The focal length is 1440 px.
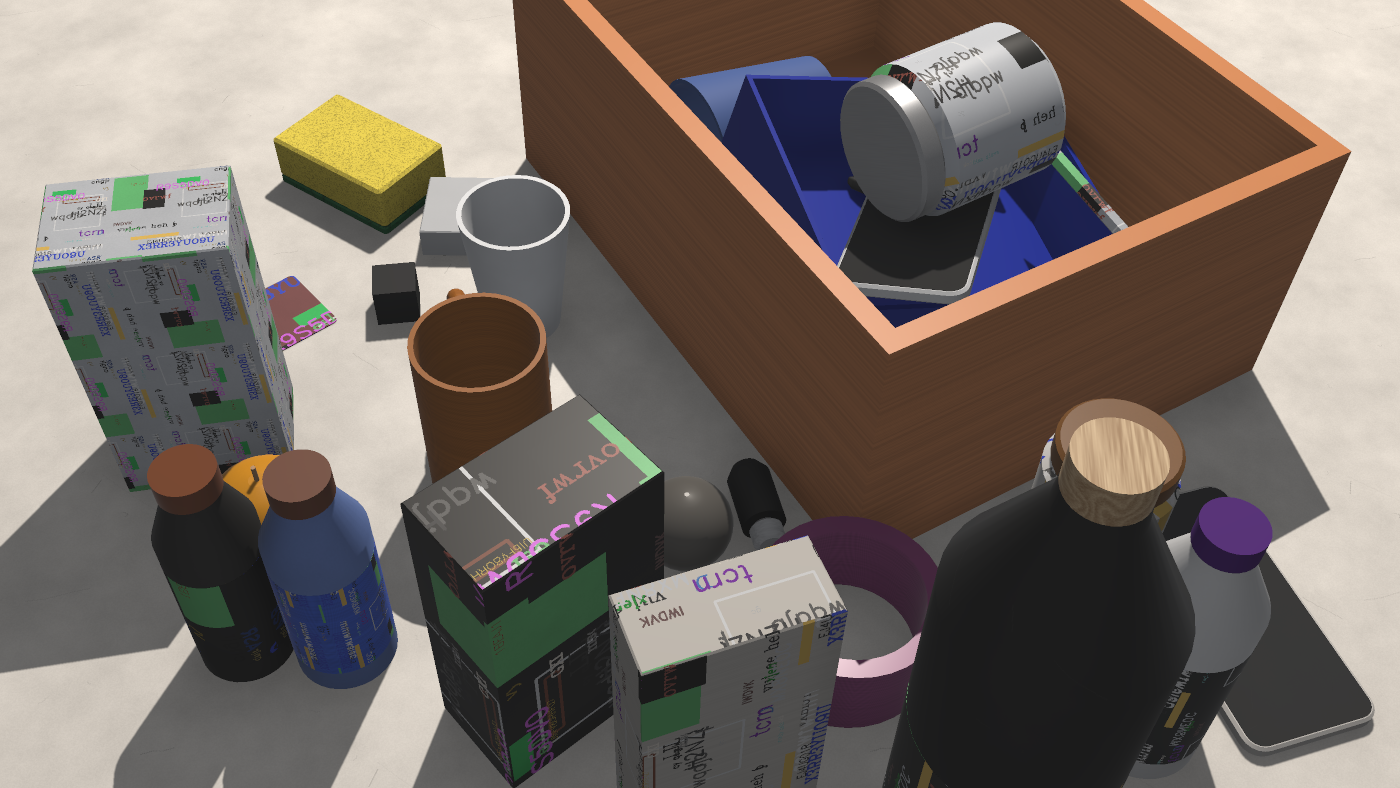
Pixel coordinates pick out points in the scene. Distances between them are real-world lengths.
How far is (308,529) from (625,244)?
0.33 metres

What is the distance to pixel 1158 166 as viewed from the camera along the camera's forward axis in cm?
87.5

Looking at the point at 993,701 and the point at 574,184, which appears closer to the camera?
the point at 993,701

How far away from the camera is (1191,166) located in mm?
850

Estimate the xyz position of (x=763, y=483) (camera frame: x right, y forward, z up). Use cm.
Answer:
(3.5, 78.9, -4.9)

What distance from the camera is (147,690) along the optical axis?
2.371 feet

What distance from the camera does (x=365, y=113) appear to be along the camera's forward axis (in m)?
0.98

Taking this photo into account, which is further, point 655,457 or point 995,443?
point 655,457

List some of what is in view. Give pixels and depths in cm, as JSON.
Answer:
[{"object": "jar", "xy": [953, 122], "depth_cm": 73.9}, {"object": "bottle", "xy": [325, 573], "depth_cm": 65.4}]

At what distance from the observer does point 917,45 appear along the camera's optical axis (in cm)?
104.8

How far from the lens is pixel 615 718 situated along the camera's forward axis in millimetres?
618

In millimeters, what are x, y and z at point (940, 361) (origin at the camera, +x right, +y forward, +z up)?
(114, 683, 15)

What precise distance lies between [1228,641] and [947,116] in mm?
294

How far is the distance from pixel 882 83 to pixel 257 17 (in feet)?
1.91

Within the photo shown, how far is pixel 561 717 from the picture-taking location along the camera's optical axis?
68.0 centimetres

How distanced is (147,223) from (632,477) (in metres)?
0.28

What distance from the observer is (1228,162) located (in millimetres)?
823
